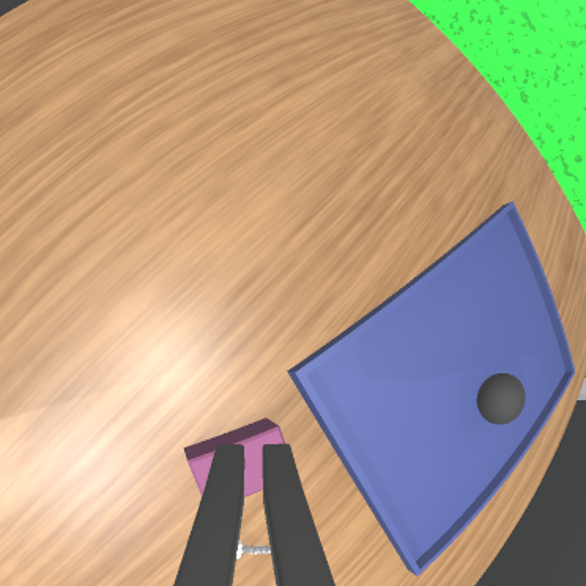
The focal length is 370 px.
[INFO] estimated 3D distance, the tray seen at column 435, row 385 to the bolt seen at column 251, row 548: 16.5 centimeters
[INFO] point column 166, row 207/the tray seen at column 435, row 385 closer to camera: point column 166, row 207
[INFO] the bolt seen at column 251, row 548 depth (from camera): 17.9 centimeters
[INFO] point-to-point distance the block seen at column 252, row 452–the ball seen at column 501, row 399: 18.1 centimeters
